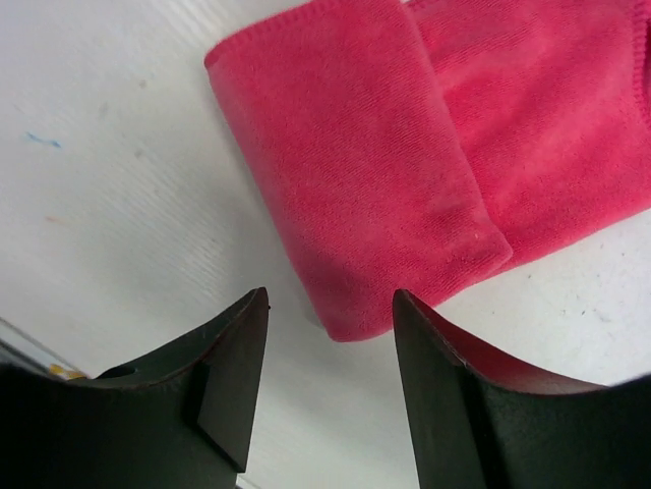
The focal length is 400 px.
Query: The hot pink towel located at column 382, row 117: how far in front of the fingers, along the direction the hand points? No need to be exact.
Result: Moving straight along its axis, the tool tip reaches the level of the hot pink towel located at column 382, row 117 after 8 cm.
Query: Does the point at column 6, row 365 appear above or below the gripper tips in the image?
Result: The point at column 6, row 365 appears below the gripper tips in the image.
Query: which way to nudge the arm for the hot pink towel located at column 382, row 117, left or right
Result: The side of the gripper that the hot pink towel located at column 382, row 117 is on is the right.
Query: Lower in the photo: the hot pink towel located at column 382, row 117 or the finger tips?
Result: The finger tips are lower in the photo.
